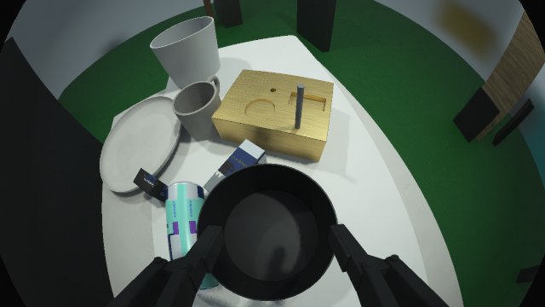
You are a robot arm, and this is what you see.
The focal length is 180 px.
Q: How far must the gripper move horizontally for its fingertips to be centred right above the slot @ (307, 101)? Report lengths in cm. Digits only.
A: 18.2
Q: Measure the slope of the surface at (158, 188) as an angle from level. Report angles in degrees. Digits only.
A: 90
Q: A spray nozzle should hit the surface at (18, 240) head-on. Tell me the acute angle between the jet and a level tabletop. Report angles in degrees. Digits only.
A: 0
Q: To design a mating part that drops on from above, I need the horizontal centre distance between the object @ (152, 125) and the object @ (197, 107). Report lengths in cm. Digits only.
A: 15.0
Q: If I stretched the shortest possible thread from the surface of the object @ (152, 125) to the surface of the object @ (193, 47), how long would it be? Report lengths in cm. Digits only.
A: 5.1
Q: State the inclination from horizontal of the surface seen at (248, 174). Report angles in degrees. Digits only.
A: 89
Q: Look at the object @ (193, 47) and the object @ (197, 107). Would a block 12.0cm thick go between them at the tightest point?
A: no
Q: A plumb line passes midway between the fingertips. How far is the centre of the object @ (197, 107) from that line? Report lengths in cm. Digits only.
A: 22.7
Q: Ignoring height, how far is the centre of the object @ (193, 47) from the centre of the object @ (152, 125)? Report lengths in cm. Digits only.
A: 22.6
